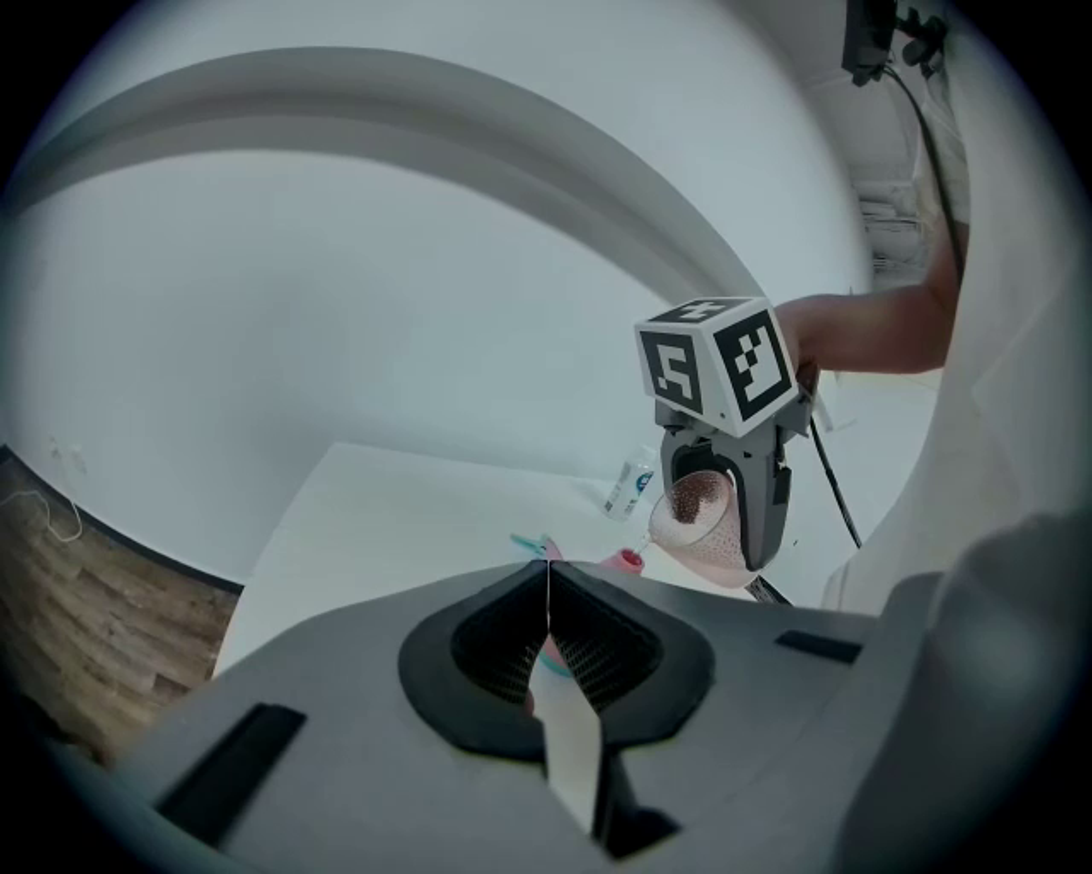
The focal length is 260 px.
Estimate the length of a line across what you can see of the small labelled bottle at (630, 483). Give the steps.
Real size ≈ 17.7 cm
Endpoints: (614, 517), (649, 447)
Size in the image = √((649 - 614)² + (517 - 447)²) = 78 px
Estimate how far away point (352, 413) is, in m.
0.478
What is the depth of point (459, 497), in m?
0.448
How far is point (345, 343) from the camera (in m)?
0.423
